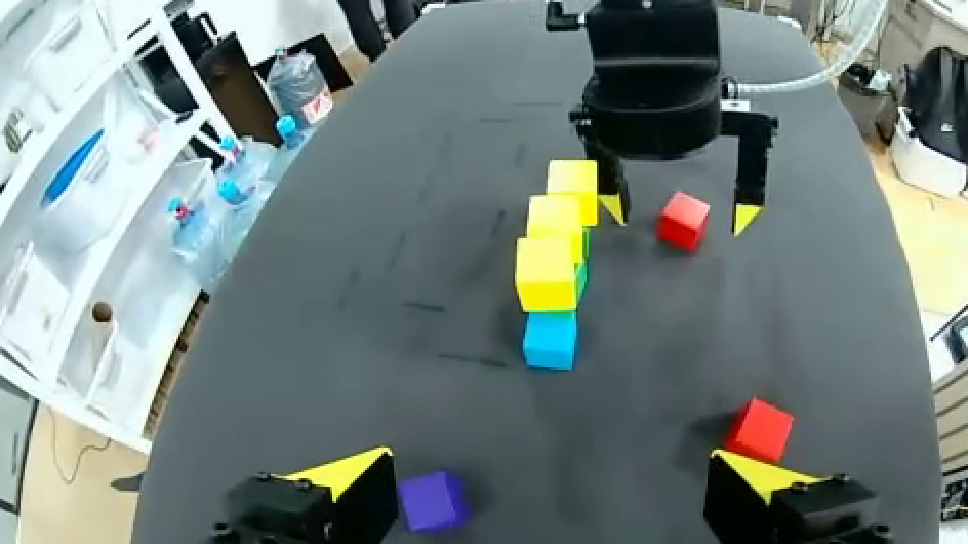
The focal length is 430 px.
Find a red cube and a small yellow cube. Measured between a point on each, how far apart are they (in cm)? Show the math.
Red cube: at (681, 228), depth: about 31.1 cm
Small yellow cube: at (554, 212), depth: about 24.4 cm
Gap in the image plane: about 9.7 cm
Depth gap = 31.1 - 24.4 = 6.7 cm
Distance = sqrt(gap in the image plane^2 + depth gap^2) = sqrt(9.7^2 + 6.7^2) = 11.8 cm
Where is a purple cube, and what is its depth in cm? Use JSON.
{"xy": [435, 506], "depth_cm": 22.1}
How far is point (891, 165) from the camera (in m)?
1.366
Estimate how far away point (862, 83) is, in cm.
130.6
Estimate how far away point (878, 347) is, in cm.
26.6
